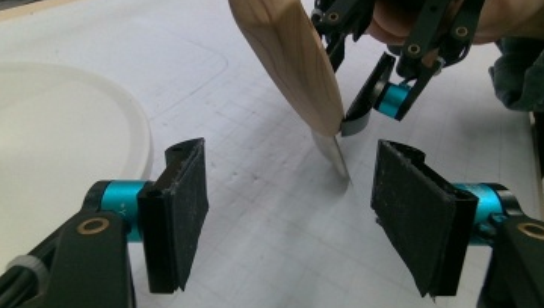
The photo places point (124, 192) at a depth of 0.078 m.
The direct distance between point (334, 269) and point (299, 272) works out to 0.020 m.
distance from point (517, 165) to point (163, 138) is roughly 0.283 m
Along the camera's viewing axis, point (472, 261) is 0.198 m out.
